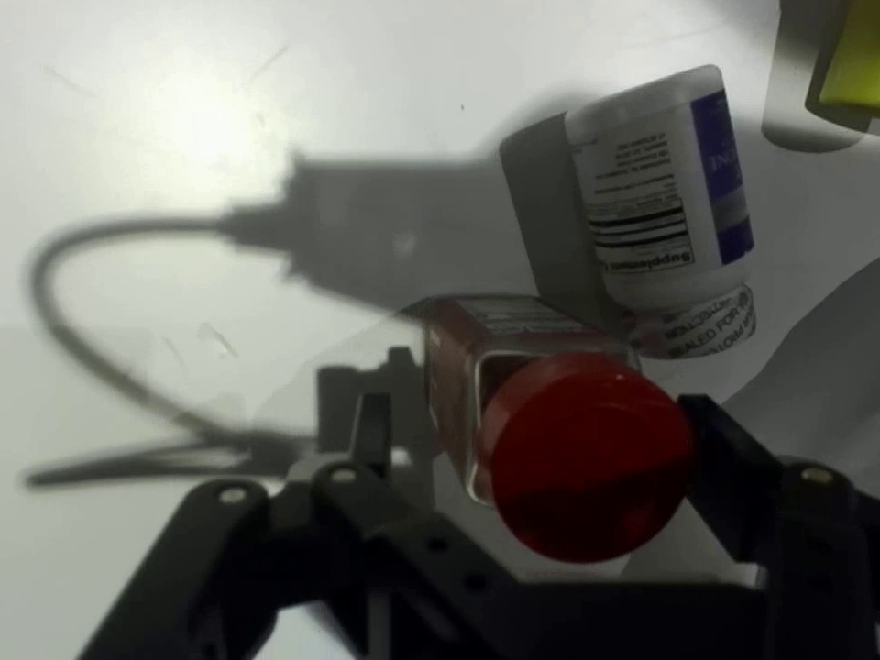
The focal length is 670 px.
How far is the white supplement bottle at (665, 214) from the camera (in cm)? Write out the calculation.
Actual span ≈ 8.5 cm
Edges: (640, 86), (694, 355)
Span in the image = √((694 - 640)² + (355 - 86)²) = 274 px
Depth = focal length × actual span / span in the image = 670 × 8.5 / 274 = 20.8 cm
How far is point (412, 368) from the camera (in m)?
0.24
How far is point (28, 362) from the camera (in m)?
0.23
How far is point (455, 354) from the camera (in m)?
0.18
